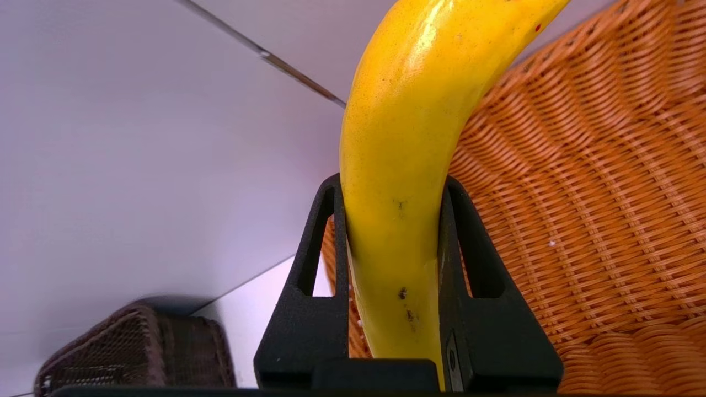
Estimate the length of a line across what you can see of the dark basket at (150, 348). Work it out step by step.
Actual size: about 21.5 cm
Edge pixels: (57, 351), (226, 343)
Apparent size = sqrt((226 - 57)^2 + (351 - 343)^2) = 169 px
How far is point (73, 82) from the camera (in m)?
0.15
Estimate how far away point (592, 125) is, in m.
0.24
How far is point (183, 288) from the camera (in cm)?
40.1
